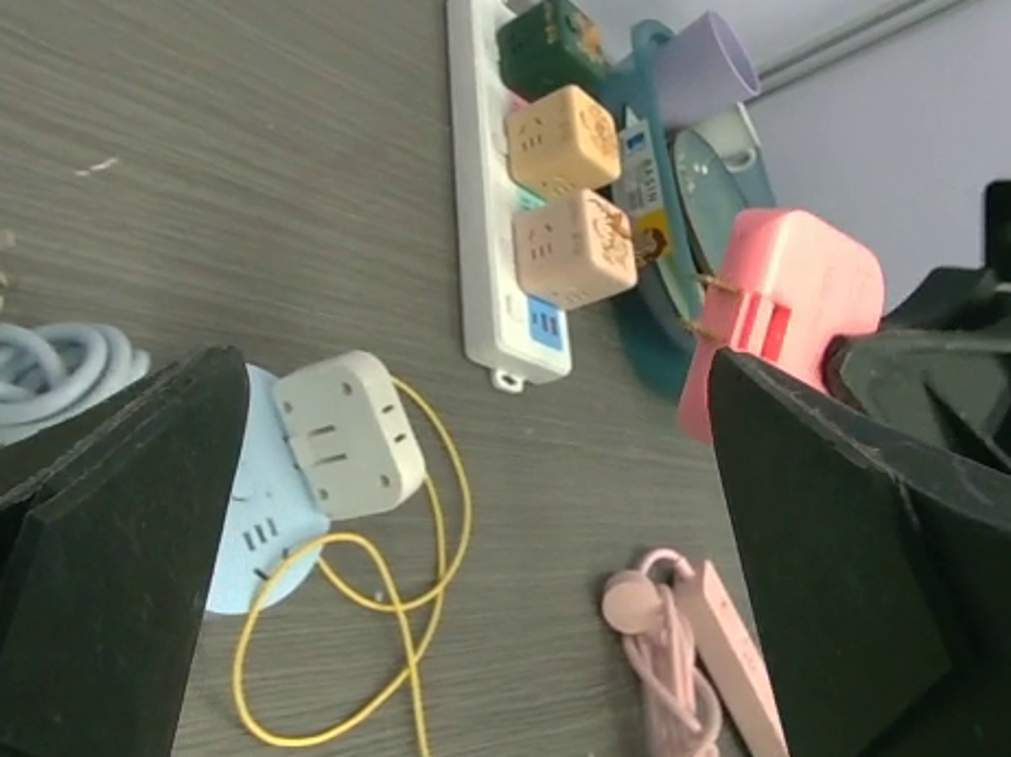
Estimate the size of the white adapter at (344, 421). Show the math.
Real size: about 6.5 cm
Endpoints: (319, 361), (381, 510)
Size in the image = sqrt((381 - 319)^2 + (510 - 361)^2) = 161 px
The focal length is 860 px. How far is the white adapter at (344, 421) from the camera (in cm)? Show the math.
Distance from the camera = focal length * real size / size in the image = 860 * 6.5 / 161 = 34.7 cm
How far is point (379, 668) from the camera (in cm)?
40.1
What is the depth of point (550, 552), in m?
0.533
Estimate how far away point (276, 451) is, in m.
0.361
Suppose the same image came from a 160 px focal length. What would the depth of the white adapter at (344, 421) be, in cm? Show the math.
Distance from the camera = focal length * real size / size in the image = 160 * 6.5 / 161 = 6.5 cm
